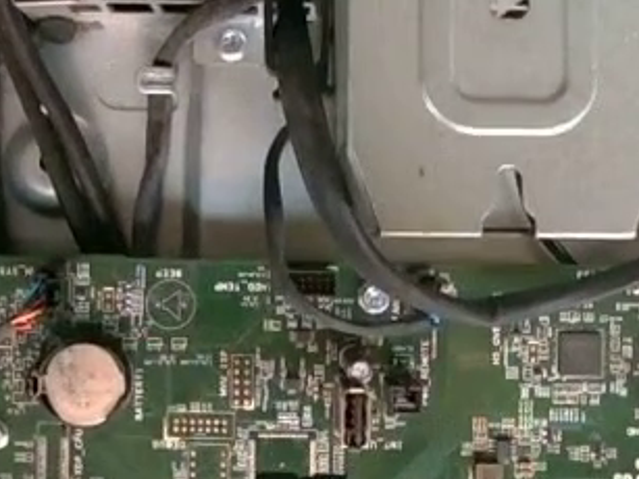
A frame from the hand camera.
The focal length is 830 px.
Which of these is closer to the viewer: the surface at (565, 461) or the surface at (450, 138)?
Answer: the surface at (450, 138)
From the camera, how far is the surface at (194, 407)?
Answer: 20.6 centimetres
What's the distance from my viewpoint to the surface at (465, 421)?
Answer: 21.2 centimetres
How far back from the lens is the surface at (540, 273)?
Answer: 21.1 centimetres
